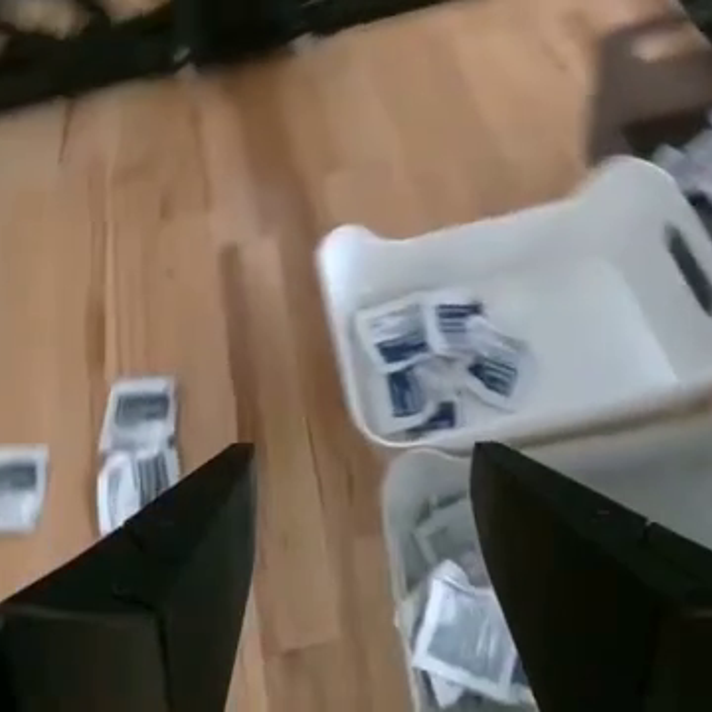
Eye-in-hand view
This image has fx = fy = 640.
To bring the tool in line with the small silvery-white sachet located at <8, 481>, nudge it left.
Looking down the gripper's axis, the fingertips are behind the small silvery-white sachet located at <8, 481> by 0.256 m.
In the gripper frame, the vertical correction needed to align with the small silvery-white sachet located at <8, 481> is 0.162 m down.
